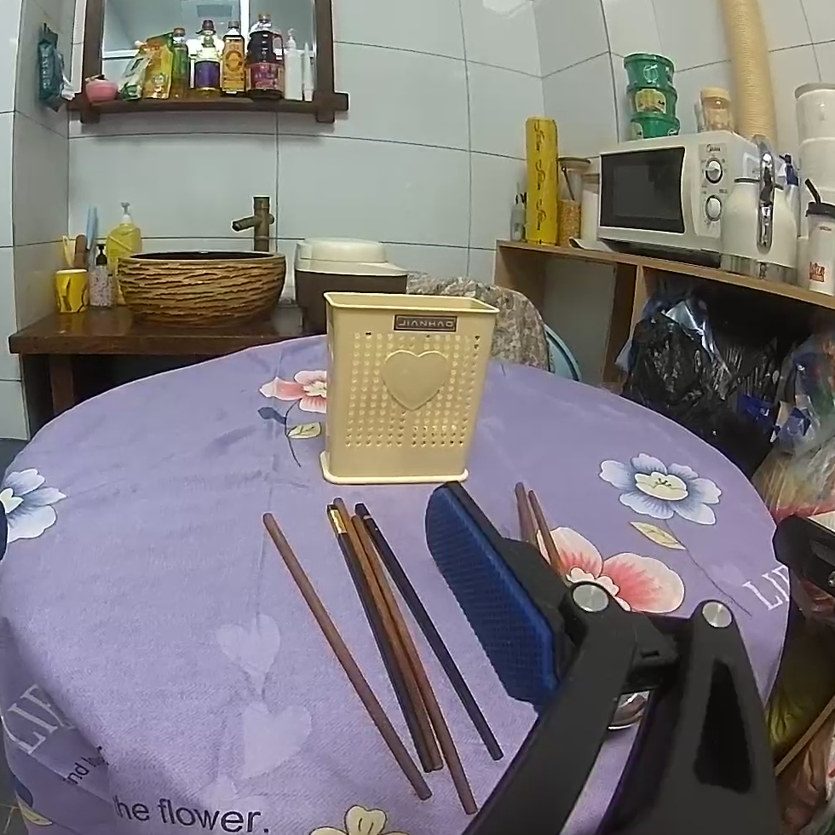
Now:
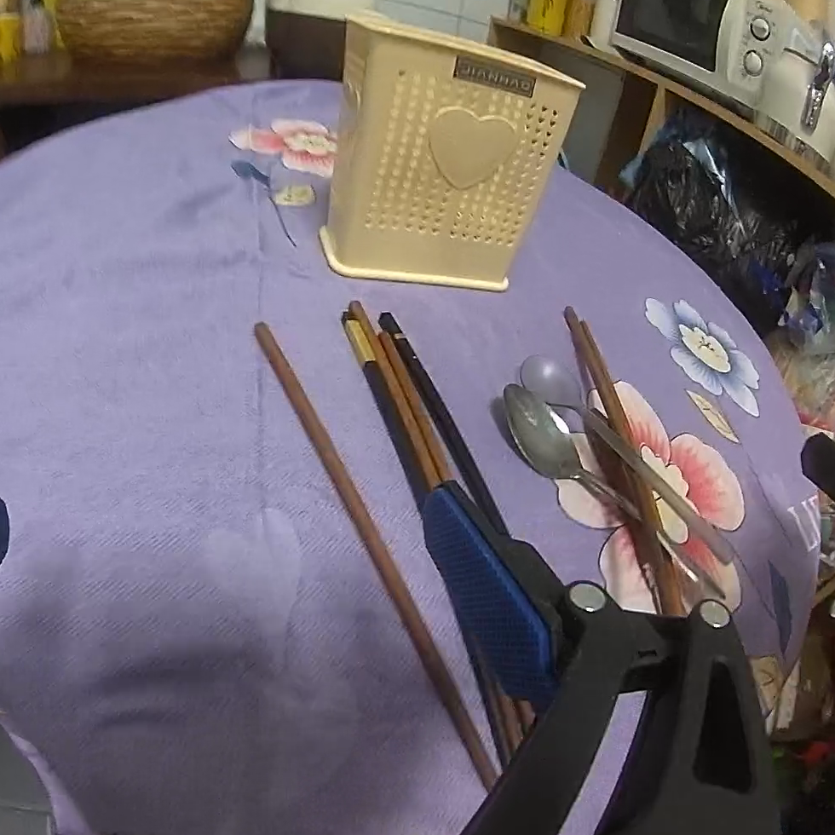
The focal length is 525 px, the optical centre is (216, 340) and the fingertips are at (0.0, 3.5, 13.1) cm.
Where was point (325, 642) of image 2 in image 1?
[294, 692]
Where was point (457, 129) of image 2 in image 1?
[403, 366]
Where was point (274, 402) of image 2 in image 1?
[272, 561]
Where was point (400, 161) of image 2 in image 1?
[365, 396]
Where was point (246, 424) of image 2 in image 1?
[251, 573]
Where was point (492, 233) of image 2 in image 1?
[444, 438]
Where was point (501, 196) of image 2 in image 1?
[446, 409]
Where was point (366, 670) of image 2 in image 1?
[324, 711]
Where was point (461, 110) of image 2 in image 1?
[403, 352]
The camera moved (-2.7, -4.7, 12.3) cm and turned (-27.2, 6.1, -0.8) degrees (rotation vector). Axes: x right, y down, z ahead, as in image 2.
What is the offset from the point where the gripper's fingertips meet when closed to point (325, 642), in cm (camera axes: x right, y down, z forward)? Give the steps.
In image 1: (294, 692)
Lens distortion: too large to triangulate
Depth by eye ≈ 15.0 cm
Right of the camera ≈ 3.6 cm
Down from the camera ≈ 10.0 cm
Offset = (right, down, depth) - fingertips = (3.6, 10.0, 15.0) - (0.0, 3.5, 13.1) = (3.6, 6.5, 1.9) cm
Would the fingertips close on that exact spot? no
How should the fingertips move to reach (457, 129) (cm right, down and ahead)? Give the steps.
In image 1: (403, 366)
Lens distortion: too large to triangulate
Depth by eye ≈ 25.1 cm
Right of the camera ≈ 13.4 cm
Down from the camera ≈ -11.7 cm
Offset = (right, down, depth) - fingertips = (13.4, -11.7, 25.1) - (0.0, 3.5, 13.1) = (13.4, -15.2, 12.0) cm
Would the fingertips close on that exact spot? no
